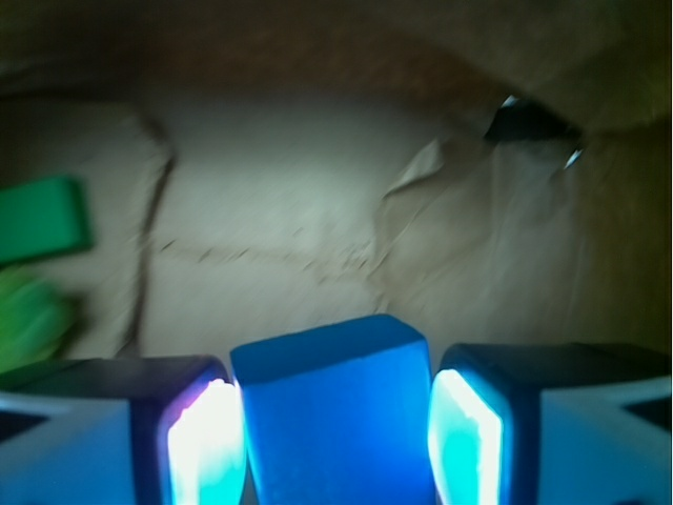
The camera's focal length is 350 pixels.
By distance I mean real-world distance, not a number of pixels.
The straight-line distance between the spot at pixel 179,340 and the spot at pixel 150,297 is 22 mm.
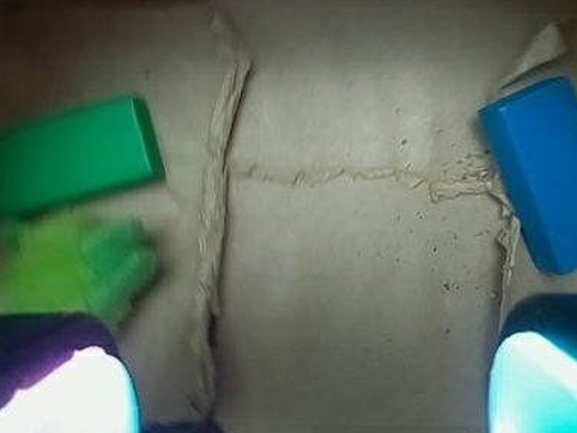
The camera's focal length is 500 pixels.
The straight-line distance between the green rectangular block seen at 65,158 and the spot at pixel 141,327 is 67 mm.
